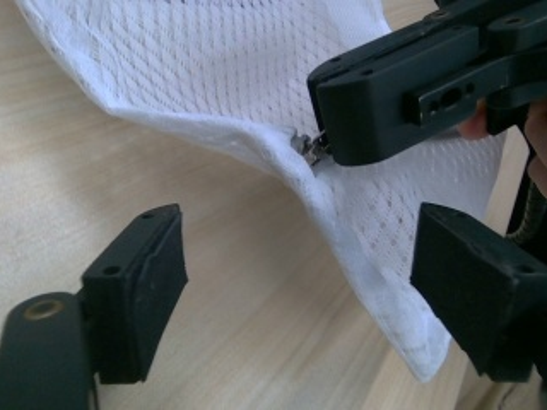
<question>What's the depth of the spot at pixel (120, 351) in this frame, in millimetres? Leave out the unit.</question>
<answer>63</answer>
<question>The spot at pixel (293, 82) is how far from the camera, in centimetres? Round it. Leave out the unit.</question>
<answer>19</answer>
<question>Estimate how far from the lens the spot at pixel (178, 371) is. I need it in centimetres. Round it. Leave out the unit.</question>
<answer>11</answer>
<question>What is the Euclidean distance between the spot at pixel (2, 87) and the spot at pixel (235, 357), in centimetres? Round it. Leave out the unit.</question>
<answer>11</answer>
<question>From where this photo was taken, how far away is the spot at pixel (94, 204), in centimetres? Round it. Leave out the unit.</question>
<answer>12</answer>
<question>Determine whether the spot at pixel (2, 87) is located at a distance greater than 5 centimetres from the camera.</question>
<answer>Yes.</answer>
